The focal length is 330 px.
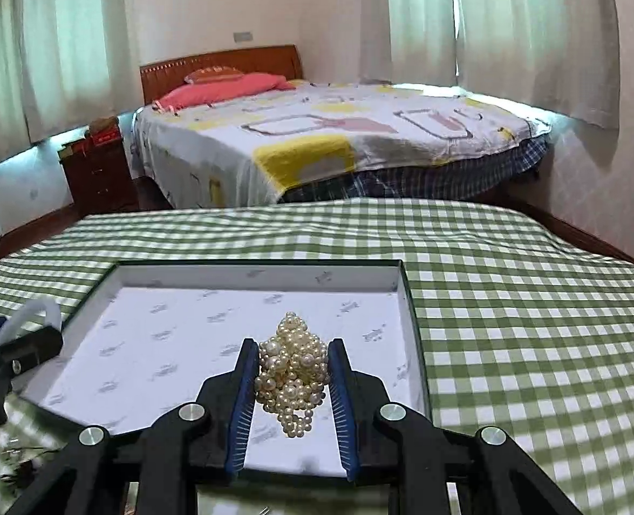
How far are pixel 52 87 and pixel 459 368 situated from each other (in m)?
2.609

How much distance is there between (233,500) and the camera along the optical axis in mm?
163

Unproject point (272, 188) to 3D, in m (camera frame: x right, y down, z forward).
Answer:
(-0.079, -0.124, 0.584)

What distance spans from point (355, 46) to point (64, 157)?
209.7cm

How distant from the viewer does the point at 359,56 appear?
202.3 centimetres

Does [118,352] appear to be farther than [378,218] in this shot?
No

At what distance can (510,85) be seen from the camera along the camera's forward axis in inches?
47.60

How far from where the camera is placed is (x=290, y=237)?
41.4 centimetres

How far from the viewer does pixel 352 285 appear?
1.091 ft

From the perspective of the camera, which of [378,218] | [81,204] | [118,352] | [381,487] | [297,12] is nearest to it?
[381,487]

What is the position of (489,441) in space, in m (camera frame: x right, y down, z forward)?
(0.041, 0.042, 0.061)

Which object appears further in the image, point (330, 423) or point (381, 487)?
point (330, 423)

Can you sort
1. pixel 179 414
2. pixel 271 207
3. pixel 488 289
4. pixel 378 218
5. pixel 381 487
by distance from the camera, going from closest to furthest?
1. pixel 179 414
2. pixel 381 487
3. pixel 488 289
4. pixel 378 218
5. pixel 271 207

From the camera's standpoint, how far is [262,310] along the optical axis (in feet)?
1.039

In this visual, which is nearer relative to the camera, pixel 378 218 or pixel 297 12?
pixel 378 218

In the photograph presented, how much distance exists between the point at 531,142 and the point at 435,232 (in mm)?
1087

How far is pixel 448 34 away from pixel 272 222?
163.3 centimetres

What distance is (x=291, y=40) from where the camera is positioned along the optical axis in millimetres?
2505

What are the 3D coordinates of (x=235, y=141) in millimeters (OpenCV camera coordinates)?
(-173, -253, 674)

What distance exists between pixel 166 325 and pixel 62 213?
96.51 inches

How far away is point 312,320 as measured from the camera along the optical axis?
302mm

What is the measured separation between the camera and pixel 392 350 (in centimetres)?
26.6

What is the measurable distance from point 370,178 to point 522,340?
0.525 m
